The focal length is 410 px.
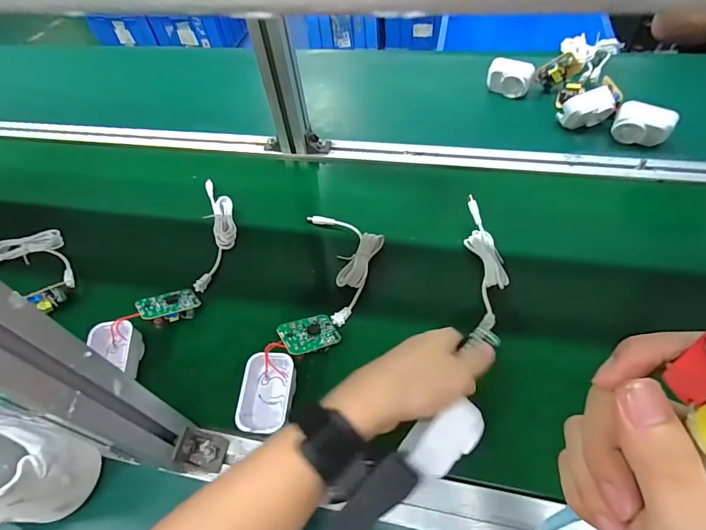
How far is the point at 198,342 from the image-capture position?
0.444 meters

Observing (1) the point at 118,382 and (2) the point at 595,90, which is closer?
(1) the point at 118,382

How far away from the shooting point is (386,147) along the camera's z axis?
0.617 meters

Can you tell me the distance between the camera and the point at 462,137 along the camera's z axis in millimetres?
670

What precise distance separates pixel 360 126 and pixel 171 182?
35.4cm

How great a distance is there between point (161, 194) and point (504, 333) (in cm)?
63.1

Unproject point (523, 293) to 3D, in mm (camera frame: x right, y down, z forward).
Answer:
(179, 30, 428)

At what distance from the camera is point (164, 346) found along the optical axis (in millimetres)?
441

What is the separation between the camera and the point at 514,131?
64.6 cm

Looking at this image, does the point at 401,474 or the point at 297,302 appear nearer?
the point at 401,474

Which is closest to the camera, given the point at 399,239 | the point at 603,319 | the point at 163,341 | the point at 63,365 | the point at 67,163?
the point at 63,365

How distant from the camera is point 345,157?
0.623m

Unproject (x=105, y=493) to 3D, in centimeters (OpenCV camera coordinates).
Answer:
(-22.1, 20.4, 36.3)

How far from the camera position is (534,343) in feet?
1.272

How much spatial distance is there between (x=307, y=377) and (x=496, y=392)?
18.5cm

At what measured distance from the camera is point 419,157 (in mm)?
600

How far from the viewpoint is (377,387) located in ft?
0.895

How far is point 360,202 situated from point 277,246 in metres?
0.150

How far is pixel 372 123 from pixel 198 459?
0.558 metres

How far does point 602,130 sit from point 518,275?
1.035 ft

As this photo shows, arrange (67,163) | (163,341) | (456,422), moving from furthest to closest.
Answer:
(67,163) → (163,341) → (456,422)

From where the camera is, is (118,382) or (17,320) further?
(118,382)

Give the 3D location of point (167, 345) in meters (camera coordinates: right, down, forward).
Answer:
(-0.202, 0.087, 0.442)
